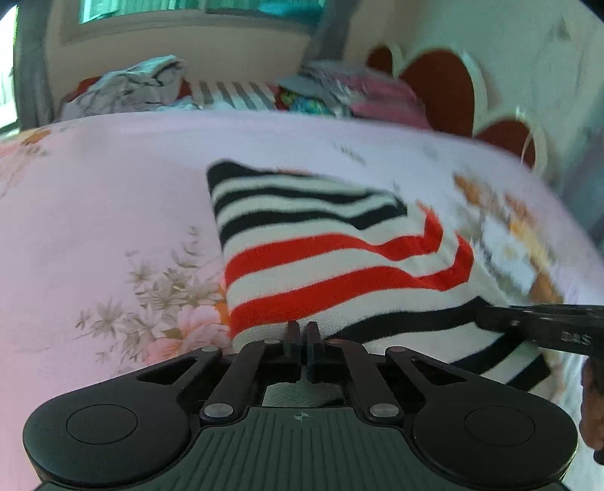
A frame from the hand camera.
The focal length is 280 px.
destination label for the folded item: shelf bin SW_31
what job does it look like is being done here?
it looks like someone is folding or arranging a piece of clothing on a bed using hand-held grippers.

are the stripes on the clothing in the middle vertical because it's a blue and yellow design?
no, it's white, black and red

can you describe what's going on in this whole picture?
a striped piece of clothing lies on a bed with a pale pink flowered sheet, with a black gripper in the foreground. piles of fabric sit at the far side of the bed near a window. a hand is partly visible at the right edge, by another black device.

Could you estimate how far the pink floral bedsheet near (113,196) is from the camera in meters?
0.231

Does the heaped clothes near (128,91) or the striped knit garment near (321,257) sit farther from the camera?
heaped clothes

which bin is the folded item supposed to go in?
it should go in shelf bin SW_31.

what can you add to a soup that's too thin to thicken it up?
a cornstarch slurry

